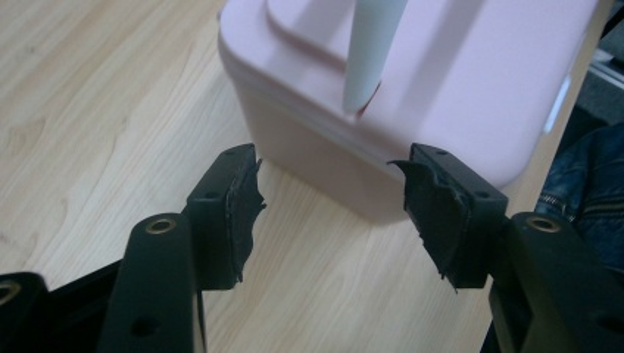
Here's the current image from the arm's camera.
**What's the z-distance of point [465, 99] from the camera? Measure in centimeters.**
14.5 cm

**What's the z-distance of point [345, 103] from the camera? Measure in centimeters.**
13.9 cm

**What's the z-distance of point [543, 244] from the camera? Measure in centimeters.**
6.6 cm

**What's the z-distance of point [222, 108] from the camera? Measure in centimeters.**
29.0 cm

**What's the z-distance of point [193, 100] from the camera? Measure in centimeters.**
29.0 cm

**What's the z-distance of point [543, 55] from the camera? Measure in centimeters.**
15.5 cm

